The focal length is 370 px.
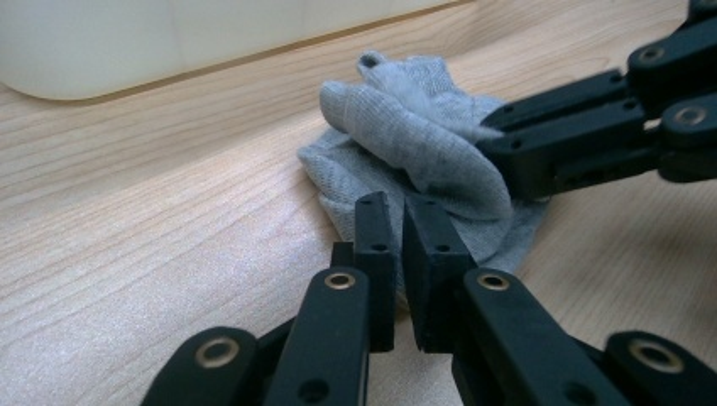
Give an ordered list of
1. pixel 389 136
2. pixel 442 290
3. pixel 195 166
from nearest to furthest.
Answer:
pixel 442 290 < pixel 389 136 < pixel 195 166

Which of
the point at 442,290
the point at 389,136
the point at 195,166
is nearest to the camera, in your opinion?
the point at 442,290

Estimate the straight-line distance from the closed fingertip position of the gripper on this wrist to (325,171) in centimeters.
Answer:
2.7

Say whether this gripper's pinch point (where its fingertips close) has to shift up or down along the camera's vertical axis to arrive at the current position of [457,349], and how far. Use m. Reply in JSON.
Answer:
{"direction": "down", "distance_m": 0.020}

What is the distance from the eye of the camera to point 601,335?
12.2 cm

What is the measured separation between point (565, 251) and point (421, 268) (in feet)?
0.30

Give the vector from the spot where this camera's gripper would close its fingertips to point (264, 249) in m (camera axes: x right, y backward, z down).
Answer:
(-0.039, -0.002, 0.007)

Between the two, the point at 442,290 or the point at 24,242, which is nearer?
the point at 442,290

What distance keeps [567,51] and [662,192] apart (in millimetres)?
114

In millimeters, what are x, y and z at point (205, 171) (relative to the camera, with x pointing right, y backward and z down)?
(-54, -128, -11)

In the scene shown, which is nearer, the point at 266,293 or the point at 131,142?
the point at 266,293

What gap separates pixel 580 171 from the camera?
0.10 m

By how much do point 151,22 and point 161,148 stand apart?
0.04 meters

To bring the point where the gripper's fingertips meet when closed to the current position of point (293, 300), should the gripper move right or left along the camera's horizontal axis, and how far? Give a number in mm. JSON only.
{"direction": "left", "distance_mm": 29}

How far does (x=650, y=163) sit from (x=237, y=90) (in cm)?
14.4

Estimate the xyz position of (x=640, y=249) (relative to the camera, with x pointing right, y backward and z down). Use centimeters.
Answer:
(11.5, -14.8, 1.9)

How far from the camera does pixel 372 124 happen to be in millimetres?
101

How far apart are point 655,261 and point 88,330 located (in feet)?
0.64

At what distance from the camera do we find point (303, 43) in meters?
0.18

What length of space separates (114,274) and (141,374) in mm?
29

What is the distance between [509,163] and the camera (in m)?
0.09

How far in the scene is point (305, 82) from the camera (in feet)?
0.55

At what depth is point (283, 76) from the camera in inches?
6.54

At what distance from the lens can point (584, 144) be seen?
0.309ft

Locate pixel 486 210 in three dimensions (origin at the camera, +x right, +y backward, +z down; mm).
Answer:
(35, -102, 2)

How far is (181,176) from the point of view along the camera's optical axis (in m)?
0.12
